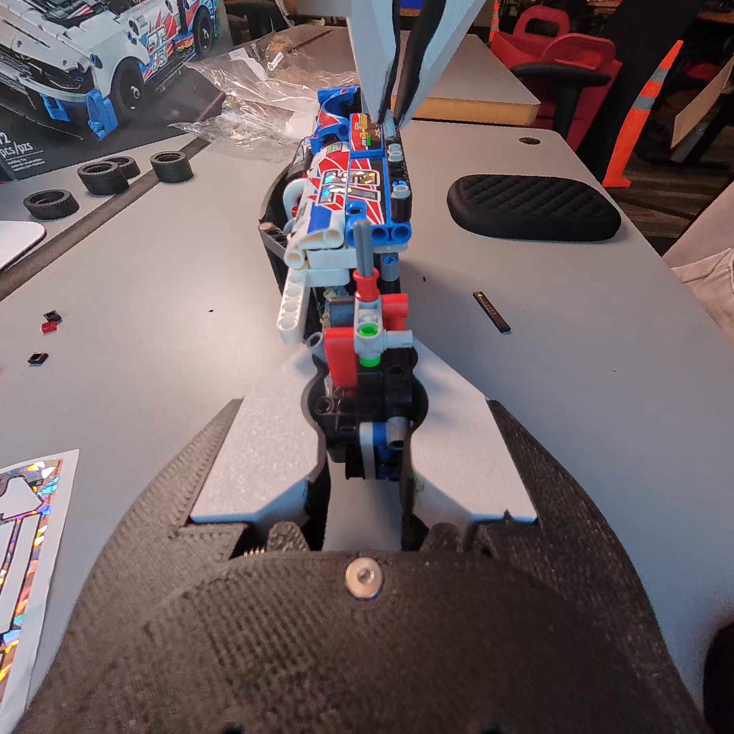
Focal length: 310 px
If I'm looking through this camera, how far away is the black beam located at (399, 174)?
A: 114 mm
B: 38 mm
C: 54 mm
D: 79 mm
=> A
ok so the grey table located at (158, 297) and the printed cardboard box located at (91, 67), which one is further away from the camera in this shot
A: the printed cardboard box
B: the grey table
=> A
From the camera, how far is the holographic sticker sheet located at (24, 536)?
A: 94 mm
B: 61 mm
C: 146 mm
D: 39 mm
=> C
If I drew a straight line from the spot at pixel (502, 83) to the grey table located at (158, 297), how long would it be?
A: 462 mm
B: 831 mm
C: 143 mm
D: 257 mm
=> B
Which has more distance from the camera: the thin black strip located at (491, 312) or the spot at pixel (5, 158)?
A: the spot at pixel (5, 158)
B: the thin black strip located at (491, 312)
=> A
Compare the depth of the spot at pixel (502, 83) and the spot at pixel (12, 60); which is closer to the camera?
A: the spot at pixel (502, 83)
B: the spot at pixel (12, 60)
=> B
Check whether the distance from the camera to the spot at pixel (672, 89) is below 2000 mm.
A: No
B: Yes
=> A
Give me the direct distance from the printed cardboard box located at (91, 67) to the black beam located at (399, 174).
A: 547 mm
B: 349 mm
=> A
